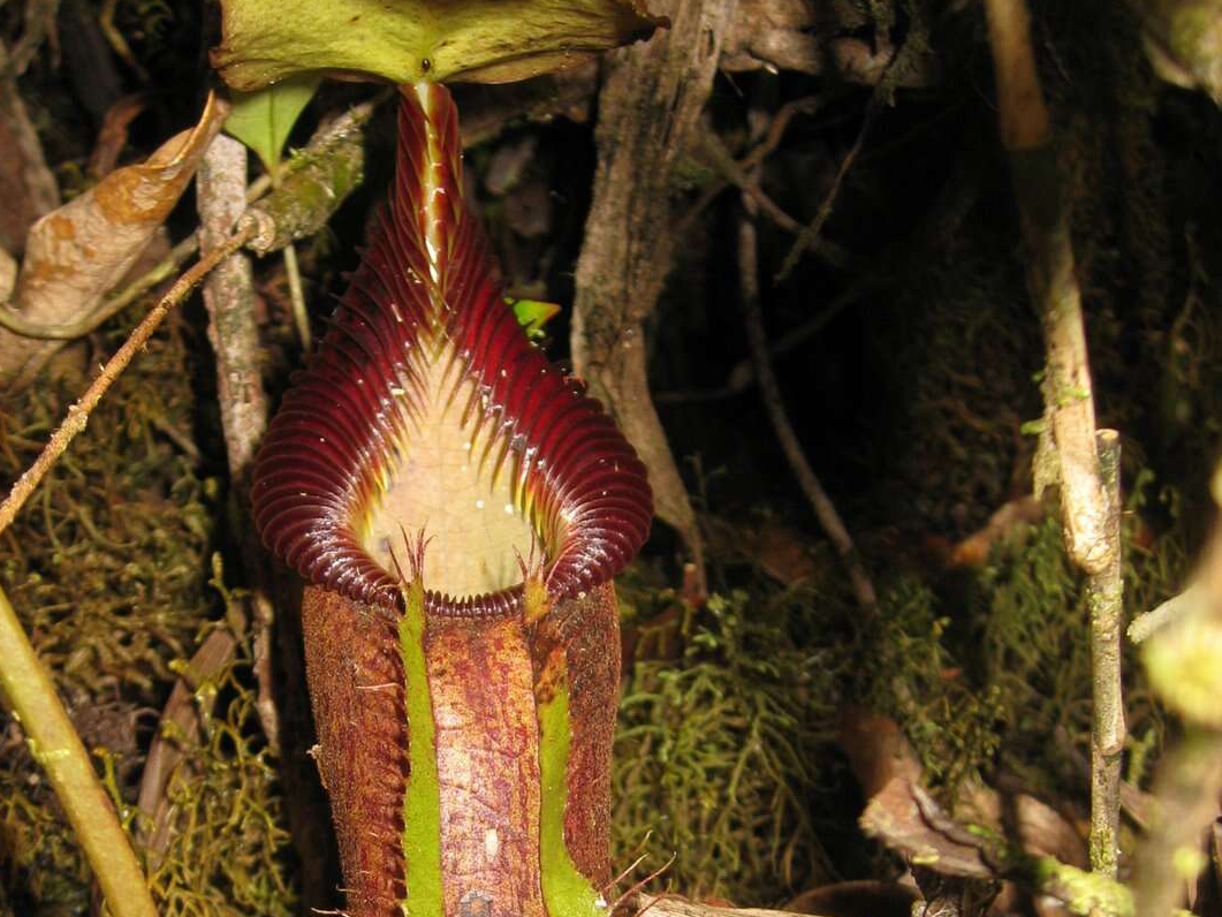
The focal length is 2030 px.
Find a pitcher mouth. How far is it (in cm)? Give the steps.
Position in the image: (441, 424)
Edges: (404, 89), (478, 612)
Span in pixels = √((478 - 404)² + (612 - 89)²) = 528 px
Physical span ≈ 6.6 cm
Depth = focal length · physical span / span in pixels = 2030 · 6.6 / 528 = 25.4 cm
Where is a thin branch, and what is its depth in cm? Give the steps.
Position in the image: (786, 426)
Edges: (738, 230), (863, 607)
Span in pixels = √((863 - 738)² + (607 - 230)²) = 397 px
Physical span ≈ 6.3 cm
Depth = focal length · physical span / span in pixels = 2030 · 6.3 / 397 = 32.2 cm
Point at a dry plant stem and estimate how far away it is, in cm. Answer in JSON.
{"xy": [1107, 688], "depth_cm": 21.9}
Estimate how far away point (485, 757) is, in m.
0.229
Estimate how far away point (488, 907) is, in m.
0.222
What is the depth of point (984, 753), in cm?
30.5
